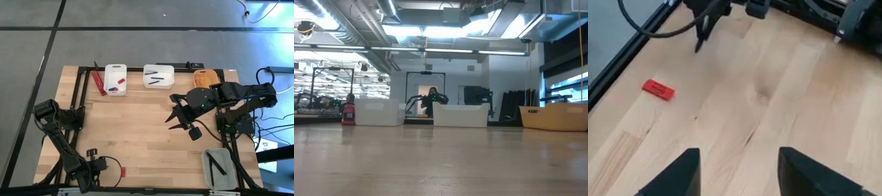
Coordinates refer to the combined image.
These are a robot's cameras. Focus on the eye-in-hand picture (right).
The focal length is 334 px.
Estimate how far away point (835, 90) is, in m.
0.58
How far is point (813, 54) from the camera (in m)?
0.61
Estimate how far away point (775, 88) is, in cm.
56.6
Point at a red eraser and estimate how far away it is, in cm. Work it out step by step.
Position in the image: (659, 89)
Edges: (645, 83), (671, 96)
Size in the image = √((671 - 645)² + (96 - 83)²) = 29 px
True size ≈ 4.7 cm
Depth = focal length · true size / size in the image = 334 · 4.7 / 29 = 54.1 cm
